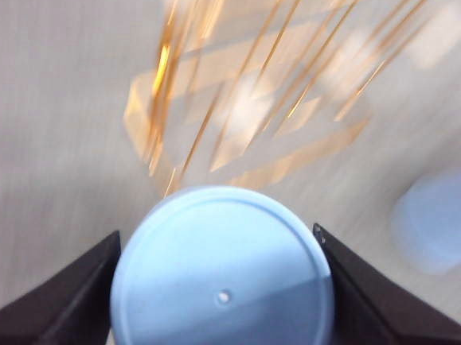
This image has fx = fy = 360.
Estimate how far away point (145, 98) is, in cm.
39.0
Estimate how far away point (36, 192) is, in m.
0.323
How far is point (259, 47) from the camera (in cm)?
45.5
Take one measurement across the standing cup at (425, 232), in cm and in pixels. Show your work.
True size ≈ 10.9 cm
Edges: (425, 177), (425, 272)
Apparent size = 272 - 177 = 95 px
